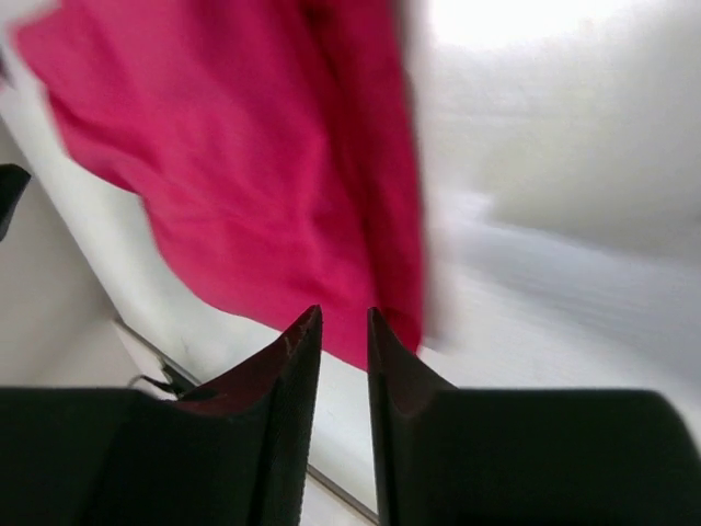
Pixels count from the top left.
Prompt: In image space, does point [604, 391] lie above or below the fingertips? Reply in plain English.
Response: Point [604, 391] appears below the fingertips in the frame.

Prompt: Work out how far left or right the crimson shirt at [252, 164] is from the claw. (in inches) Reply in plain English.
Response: Centering the tool tip on the crimson shirt at [252, 164] calls for a sideways translation of 1.4 inches to the left.

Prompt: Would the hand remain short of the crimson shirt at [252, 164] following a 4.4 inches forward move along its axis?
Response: No

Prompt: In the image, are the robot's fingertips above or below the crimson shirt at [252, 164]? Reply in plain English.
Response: In the image, the robot's fingertips are below the crimson shirt at [252, 164].

